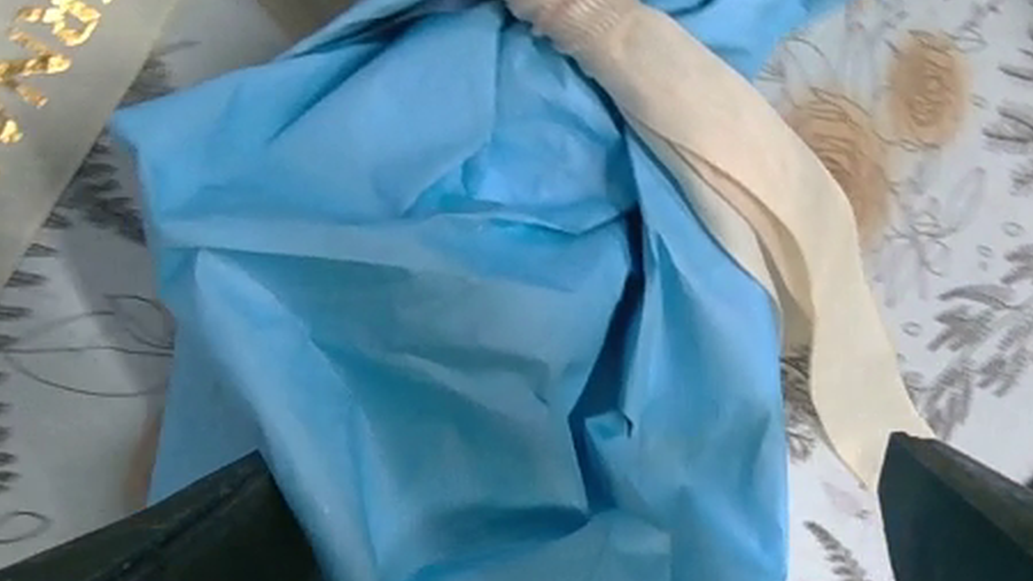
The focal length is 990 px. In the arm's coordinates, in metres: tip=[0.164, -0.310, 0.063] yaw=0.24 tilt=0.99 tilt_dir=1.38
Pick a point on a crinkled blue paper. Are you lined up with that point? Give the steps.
Crinkled blue paper: pixel (478, 343)
Where the gripper would land if lowered straight down: (614, 461)
Gap right in the picture ≈ -0.026 m
Gap up in the picture ≈ 0.018 m
Picture right, in the arm's axes = (cos(yaw), sin(yaw)) = (cos(0.24), sin(0.24)) = (0.971, 0.238)
Picture up, in the arm's axes = (-sin(yaw), cos(yaw)) = (-0.238, 0.971)
Move = gap right * picture right + gap up * picture up = -0.026 * (0.971, 0.238) + 0.018 * (-0.238, 0.971) = (-0.030, 0.011) m
Target = tip + move = (0.164, -0.310) + (-0.030, 0.011) = (0.134, -0.299) m
Distance to move = sqrt((-0.030)^2 + 0.011^2) = 0.032 m
Lined up (within 0.02 m)? 0.032 >= 0.02, so no
